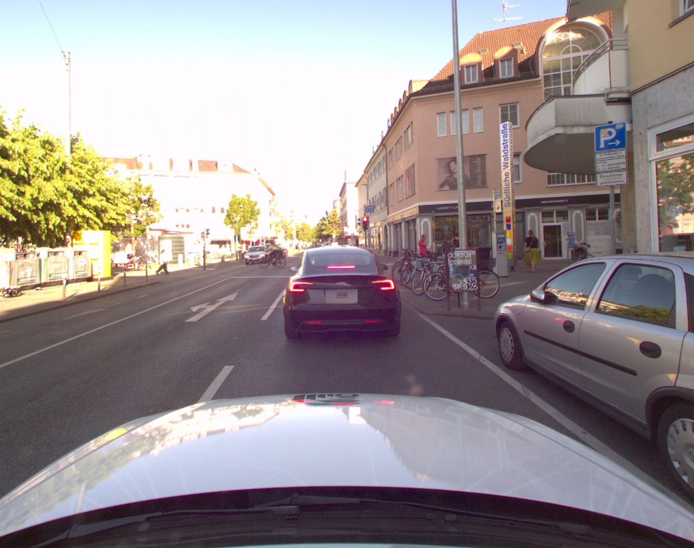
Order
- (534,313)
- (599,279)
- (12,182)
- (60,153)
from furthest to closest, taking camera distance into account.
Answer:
(60,153), (12,182), (534,313), (599,279)

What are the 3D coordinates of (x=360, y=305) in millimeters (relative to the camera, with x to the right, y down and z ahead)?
(167, 439, 5907)

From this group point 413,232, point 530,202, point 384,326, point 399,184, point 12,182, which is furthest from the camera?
point 399,184

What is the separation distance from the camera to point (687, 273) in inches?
107

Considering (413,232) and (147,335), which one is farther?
(413,232)

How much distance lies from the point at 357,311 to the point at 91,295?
39.2ft

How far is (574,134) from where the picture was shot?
9018 mm

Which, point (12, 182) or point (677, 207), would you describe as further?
point (12, 182)

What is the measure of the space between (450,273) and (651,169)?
14.7 ft

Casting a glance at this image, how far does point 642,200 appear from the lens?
8708 millimetres

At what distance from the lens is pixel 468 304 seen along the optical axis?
346 inches

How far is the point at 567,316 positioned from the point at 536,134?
25.3 feet

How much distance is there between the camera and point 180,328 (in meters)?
7.47

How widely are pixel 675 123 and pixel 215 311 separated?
10008 mm

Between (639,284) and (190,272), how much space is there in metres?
26.1

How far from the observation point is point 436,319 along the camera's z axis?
7.91 meters

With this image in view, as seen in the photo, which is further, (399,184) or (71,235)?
(399,184)

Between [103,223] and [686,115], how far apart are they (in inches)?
908

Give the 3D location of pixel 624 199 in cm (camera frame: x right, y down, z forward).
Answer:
(731, -201, 1118)

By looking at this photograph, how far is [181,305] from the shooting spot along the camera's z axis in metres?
10.4

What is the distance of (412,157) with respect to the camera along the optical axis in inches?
1134

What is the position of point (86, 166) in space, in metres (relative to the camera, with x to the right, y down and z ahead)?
(-12.89, -5.23, 18.70)

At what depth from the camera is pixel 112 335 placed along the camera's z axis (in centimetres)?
713
